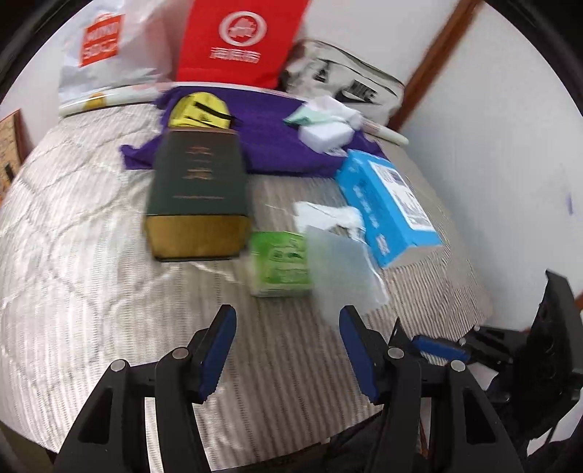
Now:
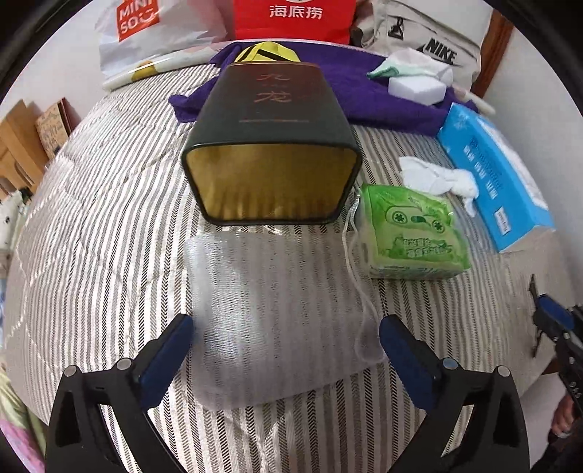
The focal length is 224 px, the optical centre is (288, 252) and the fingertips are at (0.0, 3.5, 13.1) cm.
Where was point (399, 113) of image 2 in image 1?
[301, 164]
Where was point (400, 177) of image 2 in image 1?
[294, 219]
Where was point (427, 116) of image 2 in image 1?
[325, 163]
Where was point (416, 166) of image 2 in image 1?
[308, 208]
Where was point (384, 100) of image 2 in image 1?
[289, 154]
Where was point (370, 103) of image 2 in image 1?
[276, 159]
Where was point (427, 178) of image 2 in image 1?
[318, 217]
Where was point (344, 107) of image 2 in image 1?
[255, 165]
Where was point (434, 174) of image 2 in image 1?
[323, 213]
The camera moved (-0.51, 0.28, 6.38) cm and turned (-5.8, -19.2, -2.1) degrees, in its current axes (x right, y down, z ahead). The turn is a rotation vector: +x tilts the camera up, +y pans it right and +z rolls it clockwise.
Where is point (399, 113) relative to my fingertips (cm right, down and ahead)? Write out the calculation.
Same point in image 1: (301, 164)
Lens distortion: too large to triangulate
Estimated depth: about 17.2 cm
Right of the camera: about 11.2 cm
Down from the camera: about -14.0 cm
From the fingertips = (right, down, depth) - fingertips = (11.2, -14.0, 17.2) - (0.0, 3.5, 13.1) = (11.2, -17.5, 4.1) cm
Between the fingers? no
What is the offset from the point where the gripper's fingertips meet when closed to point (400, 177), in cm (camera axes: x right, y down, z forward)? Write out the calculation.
Same point in image 1: (294, 219)
Lens distortion: too large to triangulate
Estimated depth: about 16.4 cm
Right of the camera: about 9.5 cm
Down from the camera: about -6.4 cm
From the fingertips = (right, down, depth) - fingertips = (9.5, -6.4, 16.4) - (0.0, 3.5, 13.1) = (9.5, -9.9, 3.3) cm
Between the fingers? no
